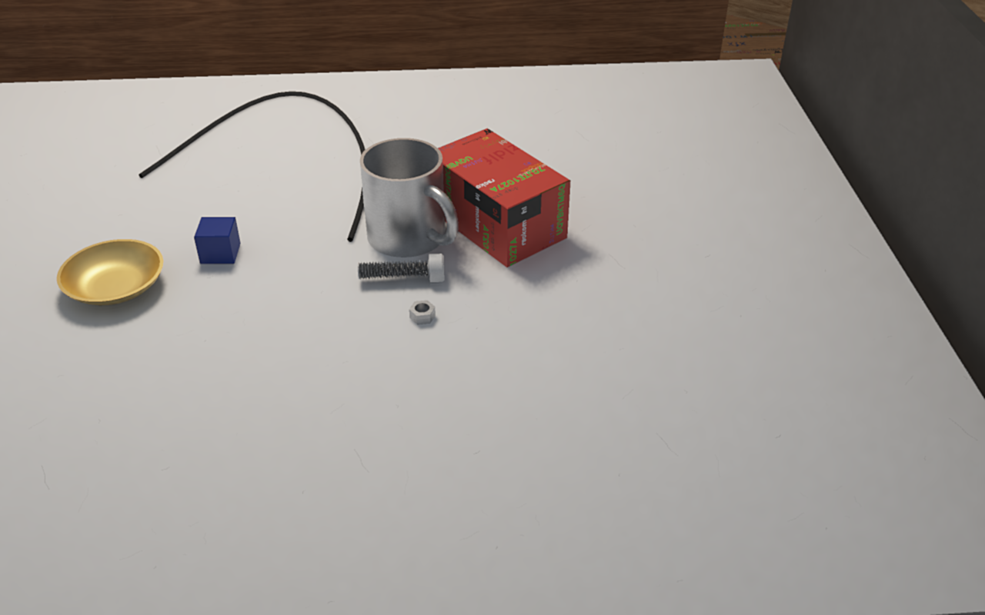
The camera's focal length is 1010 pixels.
- sensor-to-bowl located at (110,271) distance: 36 inches
- the spot at (82,260) z-depth: 36 inches
- depth of the bolt located at (405,269): 35 inches
- distance camera to the spot at (835,162): 42 inches
- d(the bowl located at (110,271), the bolt located at (405,269)): 10 inches
- the nut located at (424,308) depth value: 34 inches
- the spot at (561,189) distance from lens: 36 inches
- distance between the nut located at (424,308) and the spot at (835,162): 19 inches
